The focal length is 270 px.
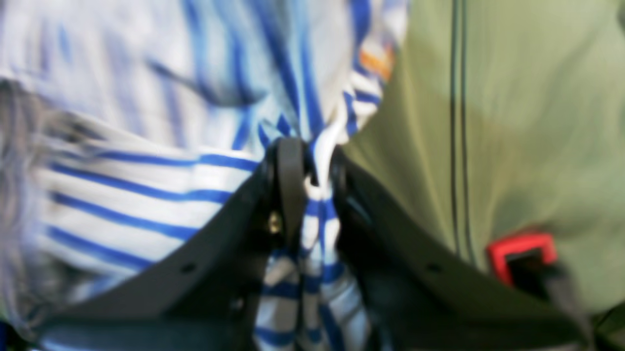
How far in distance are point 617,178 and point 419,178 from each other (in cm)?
10.9

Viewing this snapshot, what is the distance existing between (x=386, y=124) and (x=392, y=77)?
0.03 m

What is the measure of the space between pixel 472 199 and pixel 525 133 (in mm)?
47

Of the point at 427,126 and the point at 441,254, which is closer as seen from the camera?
the point at 441,254

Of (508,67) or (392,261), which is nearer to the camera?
(392,261)

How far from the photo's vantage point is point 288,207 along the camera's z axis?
96 millimetres

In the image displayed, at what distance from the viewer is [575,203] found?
0.477 feet

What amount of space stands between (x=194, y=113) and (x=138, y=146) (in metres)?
0.03

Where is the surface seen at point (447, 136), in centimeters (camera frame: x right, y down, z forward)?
(7.4, -2.2, 14.8)

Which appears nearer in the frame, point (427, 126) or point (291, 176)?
point (291, 176)

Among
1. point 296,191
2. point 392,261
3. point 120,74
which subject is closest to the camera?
point 392,261

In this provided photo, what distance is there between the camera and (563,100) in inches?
5.71

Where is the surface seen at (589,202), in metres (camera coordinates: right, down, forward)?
(0.152, 0.015, 0.145)

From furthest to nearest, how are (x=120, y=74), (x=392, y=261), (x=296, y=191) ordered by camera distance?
(x=120, y=74)
(x=296, y=191)
(x=392, y=261)

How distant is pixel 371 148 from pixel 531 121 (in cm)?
8.9

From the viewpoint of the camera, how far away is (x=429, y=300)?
5.1 centimetres

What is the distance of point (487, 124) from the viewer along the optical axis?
147 mm

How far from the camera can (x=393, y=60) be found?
0.15 m

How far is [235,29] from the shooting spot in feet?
0.45

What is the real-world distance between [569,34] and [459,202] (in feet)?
0.36

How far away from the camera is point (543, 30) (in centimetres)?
14.4

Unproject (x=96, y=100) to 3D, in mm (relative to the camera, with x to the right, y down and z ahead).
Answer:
(-110, -39, 135)

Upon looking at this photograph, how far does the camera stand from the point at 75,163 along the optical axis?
0.14 metres
